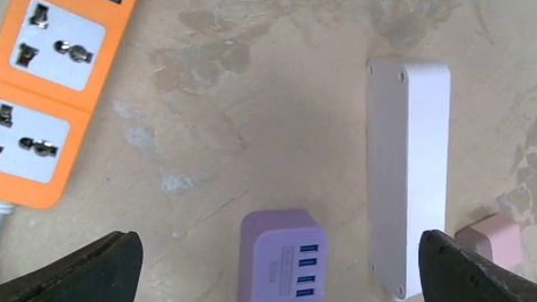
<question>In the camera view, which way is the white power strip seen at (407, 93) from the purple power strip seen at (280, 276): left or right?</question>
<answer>right</answer>
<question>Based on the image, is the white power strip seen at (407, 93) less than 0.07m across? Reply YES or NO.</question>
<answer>YES</answer>
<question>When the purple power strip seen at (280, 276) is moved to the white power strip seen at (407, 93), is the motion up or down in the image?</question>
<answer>up</answer>
